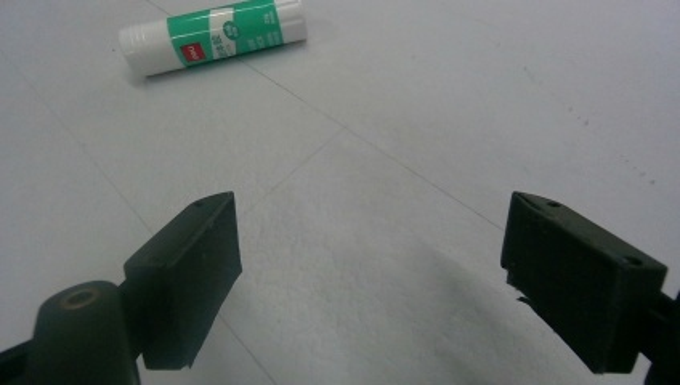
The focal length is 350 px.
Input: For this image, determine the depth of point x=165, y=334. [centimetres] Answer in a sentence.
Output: Along the camera's viewing axis, point x=165, y=334 is 6.5cm out.
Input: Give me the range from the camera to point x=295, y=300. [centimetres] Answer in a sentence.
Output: Looking through the camera, point x=295, y=300 is about 12.5cm away.
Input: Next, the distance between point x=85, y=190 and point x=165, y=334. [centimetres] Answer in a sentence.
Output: The straight-line distance between point x=85, y=190 and point x=165, y=334 is 12.8cm.
